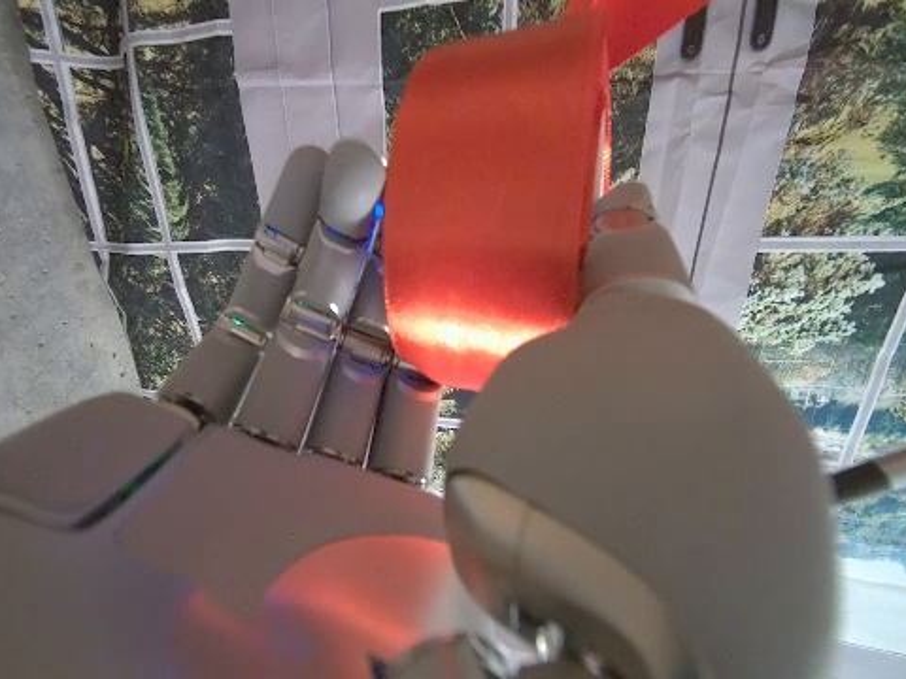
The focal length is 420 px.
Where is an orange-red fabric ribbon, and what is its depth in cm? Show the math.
Position in the image: (497, 206)
Opposite edges: (396, 116), (594, 201)
Size in the image = √((594 - 396)² + (201 - 116)²) = 215 px
Real size ≈ 4.6 cm
Distance from the camera = focal length × real size / size in the image = 420 × 4.6 / 215 = 9.0 cm
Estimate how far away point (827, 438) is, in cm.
40.3
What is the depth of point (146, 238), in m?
0.521
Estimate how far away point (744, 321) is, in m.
0.387
